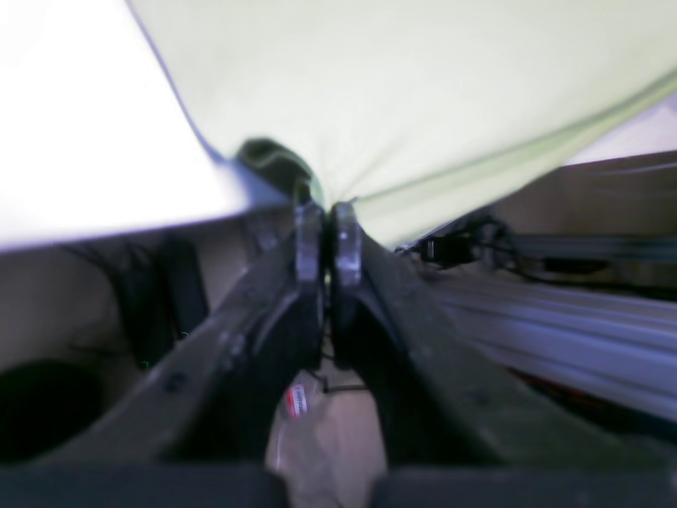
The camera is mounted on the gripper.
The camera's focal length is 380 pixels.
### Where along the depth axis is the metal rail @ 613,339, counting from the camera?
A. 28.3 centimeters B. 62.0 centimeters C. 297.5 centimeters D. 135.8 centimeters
A. 28.3 centimeters

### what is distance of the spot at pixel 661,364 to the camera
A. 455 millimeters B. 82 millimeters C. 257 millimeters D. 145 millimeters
C. 257 millimeters

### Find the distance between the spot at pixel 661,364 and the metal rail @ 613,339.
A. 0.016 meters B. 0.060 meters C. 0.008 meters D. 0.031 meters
D. 0.031 meters

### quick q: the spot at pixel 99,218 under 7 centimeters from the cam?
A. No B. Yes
A. No

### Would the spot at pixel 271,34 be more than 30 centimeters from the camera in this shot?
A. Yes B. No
B. No

